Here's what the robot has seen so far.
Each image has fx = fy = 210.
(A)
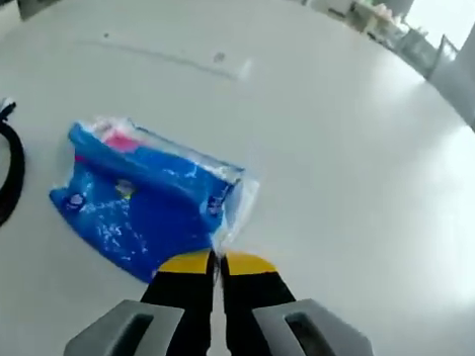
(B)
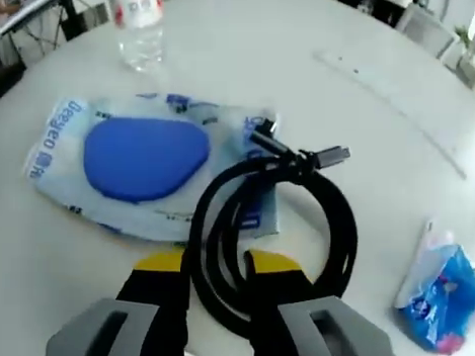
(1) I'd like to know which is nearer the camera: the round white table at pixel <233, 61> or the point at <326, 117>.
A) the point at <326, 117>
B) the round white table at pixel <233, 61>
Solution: A) the point at <326, 117>
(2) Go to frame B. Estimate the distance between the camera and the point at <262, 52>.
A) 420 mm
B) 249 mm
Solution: B) 249 mm
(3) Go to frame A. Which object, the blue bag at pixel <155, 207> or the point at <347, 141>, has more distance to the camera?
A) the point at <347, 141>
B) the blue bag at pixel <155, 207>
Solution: A) the point at <347, 141>
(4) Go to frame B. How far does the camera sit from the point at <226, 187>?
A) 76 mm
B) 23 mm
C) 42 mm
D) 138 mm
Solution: D) 138 mm
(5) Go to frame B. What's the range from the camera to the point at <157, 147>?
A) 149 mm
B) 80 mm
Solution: A) 149 mm
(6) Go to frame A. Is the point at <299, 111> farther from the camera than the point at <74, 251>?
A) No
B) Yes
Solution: B) Yes
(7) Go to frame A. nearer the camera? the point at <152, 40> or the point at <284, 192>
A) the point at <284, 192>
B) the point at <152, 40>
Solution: A) the point at <284, 192>
